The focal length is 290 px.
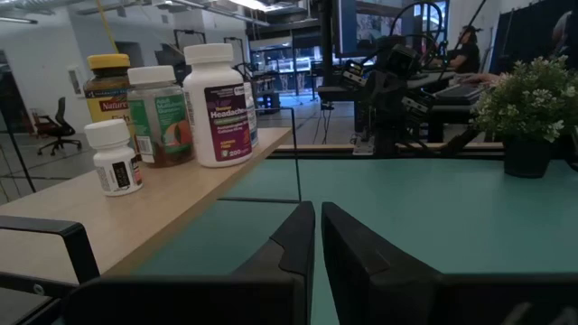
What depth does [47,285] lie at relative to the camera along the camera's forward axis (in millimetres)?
162

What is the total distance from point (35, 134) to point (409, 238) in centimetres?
615.0

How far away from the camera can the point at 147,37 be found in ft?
15.88

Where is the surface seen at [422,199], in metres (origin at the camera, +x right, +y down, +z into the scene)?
(0.233, 0.060, 0.521)

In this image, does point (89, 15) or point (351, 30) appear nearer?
point (351, 30)

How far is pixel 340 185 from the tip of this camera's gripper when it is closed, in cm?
51.0

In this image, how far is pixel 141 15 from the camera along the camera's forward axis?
4.75 meters

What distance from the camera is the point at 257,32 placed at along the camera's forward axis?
4947 millimetres

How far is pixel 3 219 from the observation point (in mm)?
162

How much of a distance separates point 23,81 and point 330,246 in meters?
6.35

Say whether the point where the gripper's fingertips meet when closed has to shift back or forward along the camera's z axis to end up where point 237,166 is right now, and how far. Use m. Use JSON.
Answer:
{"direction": "forward", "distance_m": 0.217}

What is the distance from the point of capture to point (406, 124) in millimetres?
728

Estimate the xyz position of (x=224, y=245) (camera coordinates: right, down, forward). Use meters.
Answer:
(-0.102, 0.121, 0.444)

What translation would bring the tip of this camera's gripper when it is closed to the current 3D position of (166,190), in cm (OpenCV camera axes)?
(-12.8, 0.5, 16.7)

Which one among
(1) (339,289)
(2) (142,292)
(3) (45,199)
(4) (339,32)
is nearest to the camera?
(2) (142,292)

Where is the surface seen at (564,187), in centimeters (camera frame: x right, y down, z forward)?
(48.1, 3.9, 51.0)

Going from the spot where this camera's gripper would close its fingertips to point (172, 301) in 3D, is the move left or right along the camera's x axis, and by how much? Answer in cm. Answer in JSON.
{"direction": "left", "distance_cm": 2.5}

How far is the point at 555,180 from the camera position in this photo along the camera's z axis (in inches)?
21.26

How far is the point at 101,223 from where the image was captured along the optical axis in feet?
0.74

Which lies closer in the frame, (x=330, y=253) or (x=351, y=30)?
(x=330, y=253)

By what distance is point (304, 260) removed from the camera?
0.06m

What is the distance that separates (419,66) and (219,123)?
440 mm

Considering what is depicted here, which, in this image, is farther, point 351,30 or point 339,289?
point 351,30

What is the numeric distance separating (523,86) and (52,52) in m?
6.14

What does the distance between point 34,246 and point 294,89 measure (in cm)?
483.5

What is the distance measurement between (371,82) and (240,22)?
5160 millimetres

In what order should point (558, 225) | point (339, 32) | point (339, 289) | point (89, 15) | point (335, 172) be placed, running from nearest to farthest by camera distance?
point (339, 289) < point (558, 225) < point (335, 172) < point (339, 32) < point (89, 15)
